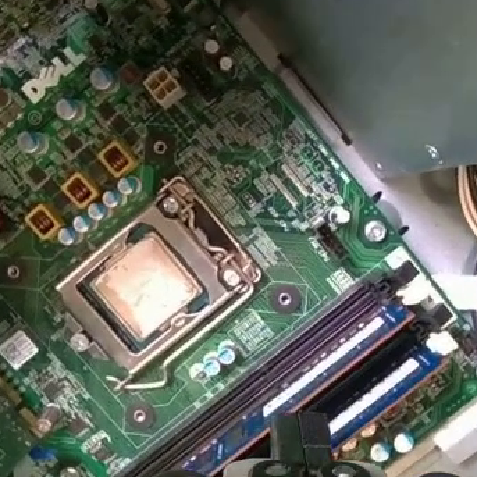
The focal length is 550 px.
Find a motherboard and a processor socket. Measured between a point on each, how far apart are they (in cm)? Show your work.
Motherboard: at (124, 260), depth ≈ 20.7 cm
Processor socket: at (174, 273), depth ≈ 20.7 cm
Difference in the image plane ≈ 1.9 cm
Depth difference = 20.7 − 20.7 = 0.0 cm
Total distance = √(difference in the image plane² + depth difference²) = √(1.9² + 0.0²) = 1.9 cm
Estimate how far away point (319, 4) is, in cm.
14.1
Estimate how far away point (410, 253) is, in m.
0.213
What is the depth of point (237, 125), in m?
0.206
